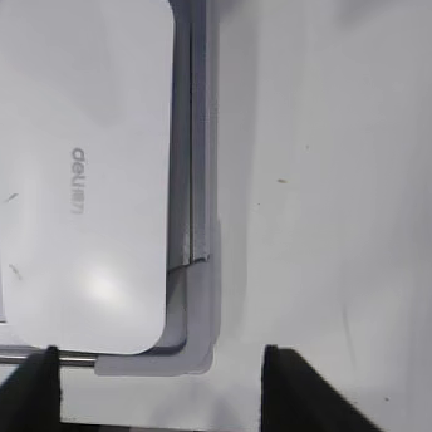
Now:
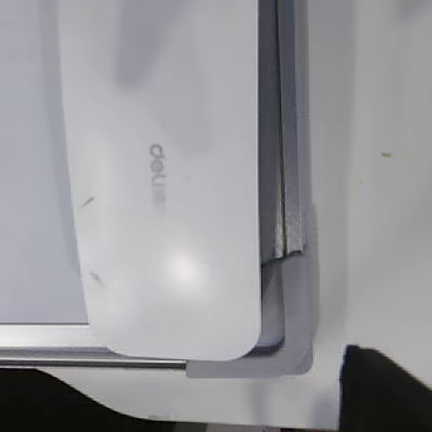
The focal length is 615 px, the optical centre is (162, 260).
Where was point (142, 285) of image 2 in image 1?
[57, 280]
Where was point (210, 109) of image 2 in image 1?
[128, 120]
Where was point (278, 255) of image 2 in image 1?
[184, 263]
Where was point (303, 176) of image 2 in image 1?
[209, 192]
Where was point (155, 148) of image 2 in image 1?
[76, 152]
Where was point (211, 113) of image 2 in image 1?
[129, 124]
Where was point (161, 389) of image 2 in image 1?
[69, 391]
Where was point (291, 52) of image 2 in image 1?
[203, 80]
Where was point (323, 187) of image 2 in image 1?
[227, 204]
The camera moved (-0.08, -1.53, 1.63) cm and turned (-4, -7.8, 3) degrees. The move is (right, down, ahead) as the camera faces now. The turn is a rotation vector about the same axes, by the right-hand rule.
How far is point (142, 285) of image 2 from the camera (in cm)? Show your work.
Same point in image 1: (57, 280)
Lens distortion: small
Without the rotation = (57, 280) rotated by (4, 7.8, -3) degrees = (142, 240)
Shift in y = 240 - 285 = -45 px
Pixels from centre = 240 - 260 = -20 px
Depth = (focal length * move down - pixels from centre * move ahead) / shift = (615 * (-1.53) - (-20) * 1.63) / (-45) = (-940.95 - (-32.6)) / (-45) = -908.35 / (-45) = 20.2 cm
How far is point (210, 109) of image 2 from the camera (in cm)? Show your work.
Same point in image 1: (128, 120)
Lens distortion: small
Without the rotation = (128, 120) rotated by (4, 7.8, -3) degrees = (203, 74)
Shift in y = 74 - 109 = -35 px
Pixels from centre = 74 - 260 = -186 px
Depth = (focal length * move down - pixels from centre * move ahead) / shift = (615 * (-1.53) - (-186) * 1.63) / (-35) = (-940.95 - (-303.18)) / (-35) = -637.77 / (-35) = 18.2 cm
